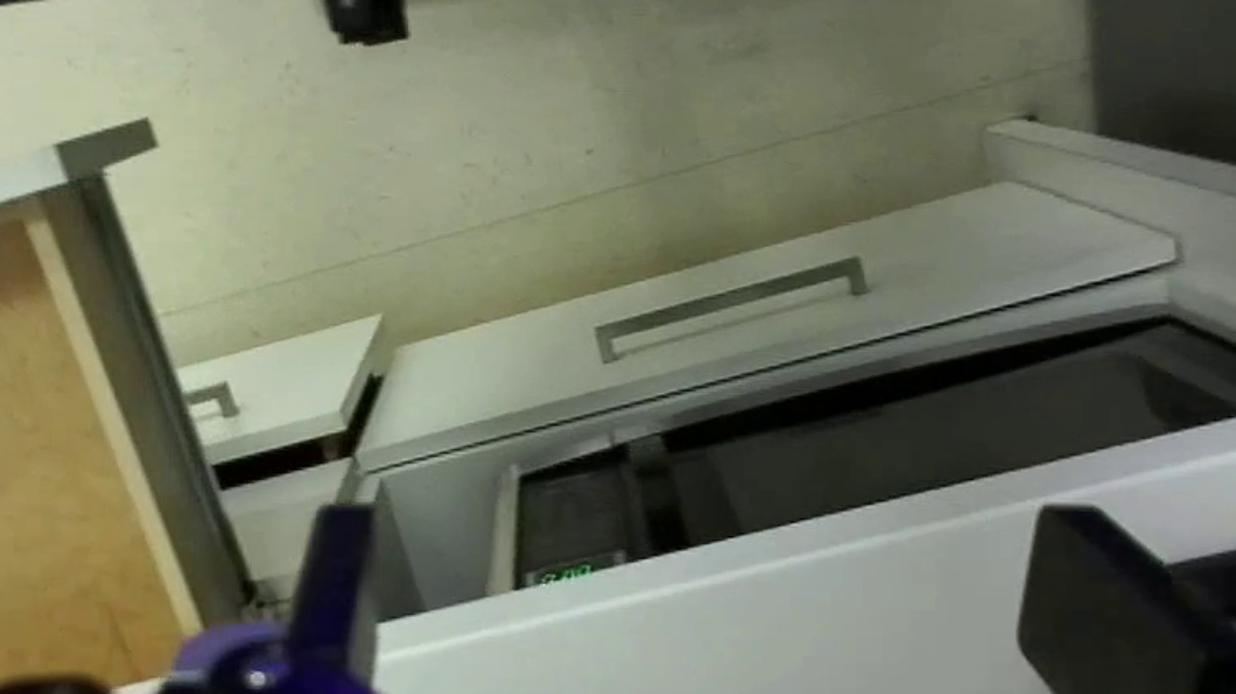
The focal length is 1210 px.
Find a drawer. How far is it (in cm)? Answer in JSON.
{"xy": [998, 245], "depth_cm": 112.1}
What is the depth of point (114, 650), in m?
0.818
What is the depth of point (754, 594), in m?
0.600
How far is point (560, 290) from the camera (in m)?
1.464
